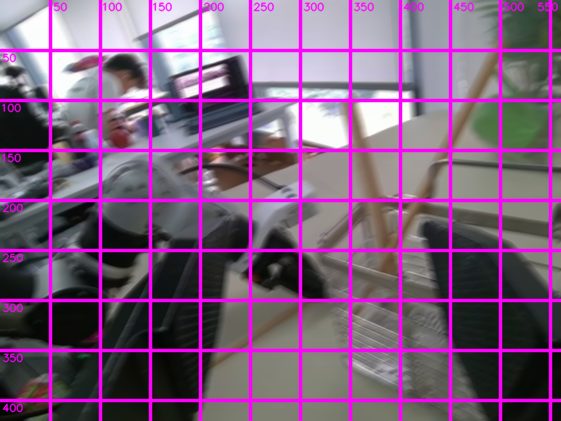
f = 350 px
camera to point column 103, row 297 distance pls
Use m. 0.321m
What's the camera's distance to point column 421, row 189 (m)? 0.255m
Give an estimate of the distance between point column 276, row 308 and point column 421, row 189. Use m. 0.217m
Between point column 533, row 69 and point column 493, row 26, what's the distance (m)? 0.087m
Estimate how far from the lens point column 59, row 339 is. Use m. 0.311m
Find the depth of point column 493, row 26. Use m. 0.490m
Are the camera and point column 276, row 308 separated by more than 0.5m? no
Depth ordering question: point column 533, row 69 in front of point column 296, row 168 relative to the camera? yes
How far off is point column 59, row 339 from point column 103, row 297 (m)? 0.052m
